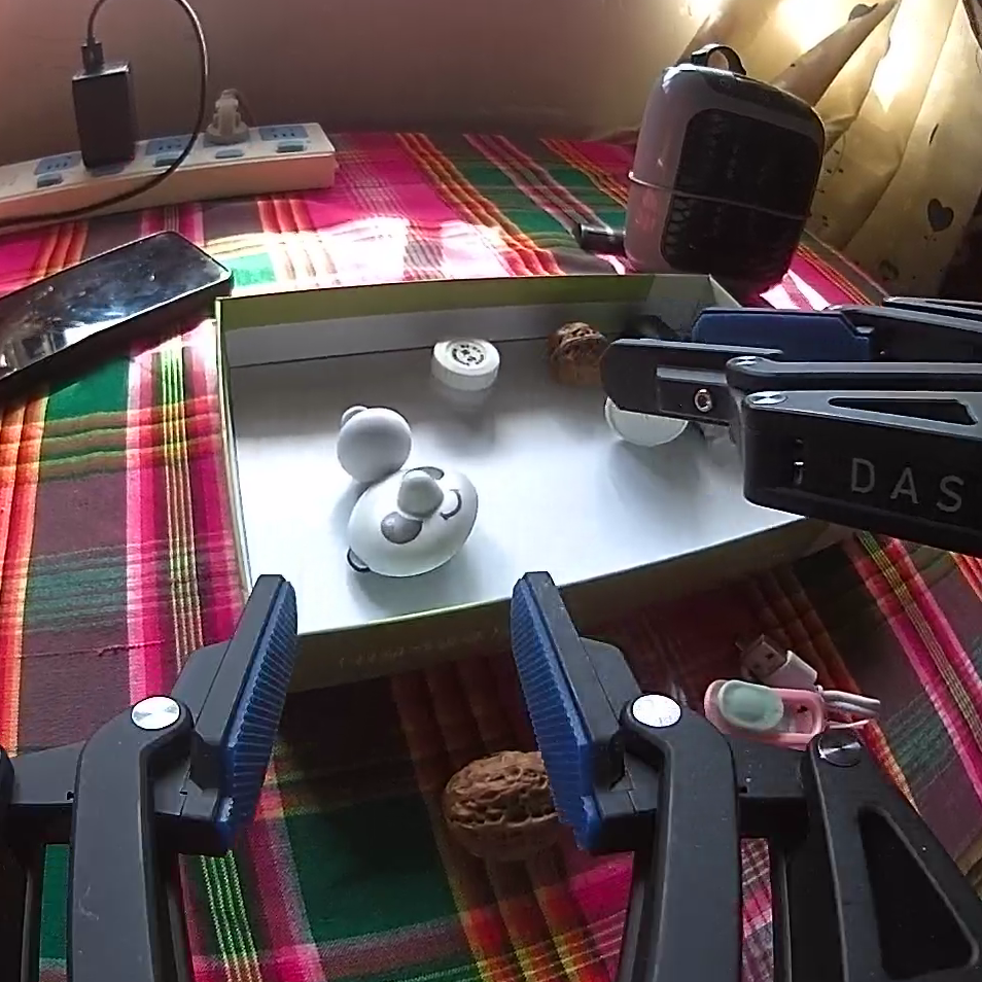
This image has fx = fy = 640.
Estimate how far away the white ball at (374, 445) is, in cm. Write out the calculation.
Physical size: about 2.5 cm
Endpoints: (337, 445), (411, 445)
Apparent size = 411 - 337 = 74 px
Distance = focal length * physical size / apparent size = 640 * 2.5 / 74 = 21.6 cm
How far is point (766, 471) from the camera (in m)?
0.099
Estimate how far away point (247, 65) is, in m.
0.477
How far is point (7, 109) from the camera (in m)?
0.428
